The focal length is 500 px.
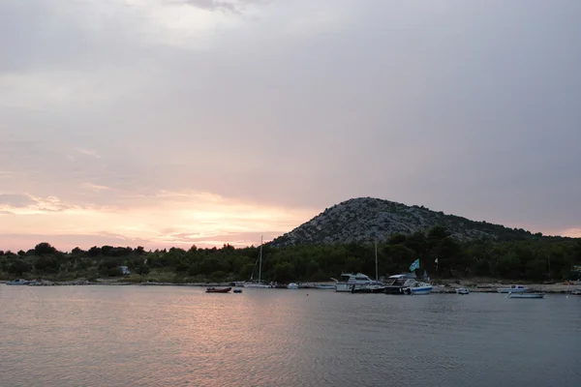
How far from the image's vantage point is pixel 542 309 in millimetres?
73062

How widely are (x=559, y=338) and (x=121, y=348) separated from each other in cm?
3908

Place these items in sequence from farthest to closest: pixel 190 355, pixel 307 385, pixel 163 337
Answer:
1. pixel 163 337
2. pixel 190 355
3. pixel 307 385

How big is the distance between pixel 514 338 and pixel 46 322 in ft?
167

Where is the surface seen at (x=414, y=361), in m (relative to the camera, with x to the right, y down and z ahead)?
(8.90, 12.02, 35.56)

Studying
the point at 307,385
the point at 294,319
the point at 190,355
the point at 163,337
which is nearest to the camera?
the point at 307,385

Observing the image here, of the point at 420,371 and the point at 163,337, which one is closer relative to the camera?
the point at 420,371

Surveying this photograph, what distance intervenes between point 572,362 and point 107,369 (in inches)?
1271

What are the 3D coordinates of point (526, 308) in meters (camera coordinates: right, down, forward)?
(35.53, 17.29, 74.94)

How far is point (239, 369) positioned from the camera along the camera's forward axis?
33.6 metres

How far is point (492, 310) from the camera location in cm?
7156

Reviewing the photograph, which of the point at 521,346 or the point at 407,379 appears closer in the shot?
the point at 407,379

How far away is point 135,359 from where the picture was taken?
36.8m

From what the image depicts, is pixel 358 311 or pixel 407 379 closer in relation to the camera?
pixel 407 379

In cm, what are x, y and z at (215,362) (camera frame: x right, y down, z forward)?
(-543, 1223, 3600)

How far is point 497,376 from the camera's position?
102ft

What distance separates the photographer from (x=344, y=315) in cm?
6475

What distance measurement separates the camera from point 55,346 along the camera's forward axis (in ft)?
137

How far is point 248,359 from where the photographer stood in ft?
121

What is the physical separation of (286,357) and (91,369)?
13665 mm

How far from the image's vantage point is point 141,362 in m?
35.8

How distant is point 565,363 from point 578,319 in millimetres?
29050

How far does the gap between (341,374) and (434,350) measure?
1143cm
